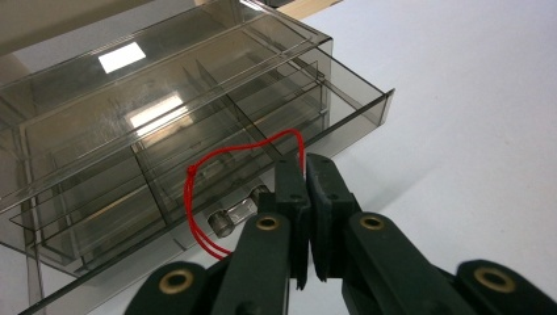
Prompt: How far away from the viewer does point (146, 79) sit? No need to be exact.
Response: roughly 8 inches

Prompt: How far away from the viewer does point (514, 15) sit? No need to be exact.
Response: roughly 15 inches

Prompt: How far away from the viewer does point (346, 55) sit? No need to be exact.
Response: roughly 15 inches

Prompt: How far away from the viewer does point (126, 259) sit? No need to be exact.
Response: roughly 5 inches

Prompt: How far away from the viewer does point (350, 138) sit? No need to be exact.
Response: roughly 7 inches

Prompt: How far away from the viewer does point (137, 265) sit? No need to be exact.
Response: roughly 5 inches

